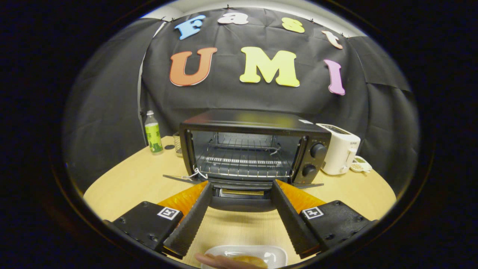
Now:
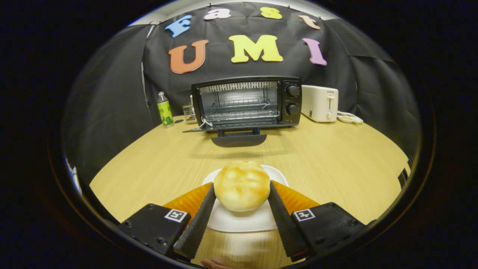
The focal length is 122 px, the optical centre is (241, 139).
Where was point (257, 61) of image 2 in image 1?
[269, 83]
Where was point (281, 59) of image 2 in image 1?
[298, 84]
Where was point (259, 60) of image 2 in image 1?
[272, 83]
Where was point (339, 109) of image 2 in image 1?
hidden
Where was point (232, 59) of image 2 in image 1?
[241, 78]
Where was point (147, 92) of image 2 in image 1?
[142, 100]
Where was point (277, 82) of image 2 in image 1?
[301, 137]
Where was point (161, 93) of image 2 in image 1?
[151, 113]
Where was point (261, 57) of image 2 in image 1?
[275, 79]
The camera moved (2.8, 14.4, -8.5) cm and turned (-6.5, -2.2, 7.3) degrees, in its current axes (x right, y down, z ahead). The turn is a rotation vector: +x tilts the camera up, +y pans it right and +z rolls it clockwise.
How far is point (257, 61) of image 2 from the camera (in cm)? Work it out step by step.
In image 1: (269, 83)
Lens distortion: too large to triangulate
Depth ~ 63.6 cm
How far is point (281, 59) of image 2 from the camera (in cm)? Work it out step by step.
In image 1: (298, 84)
Lens distortion: too large to triangulate
Depth ~ 61.7 cm
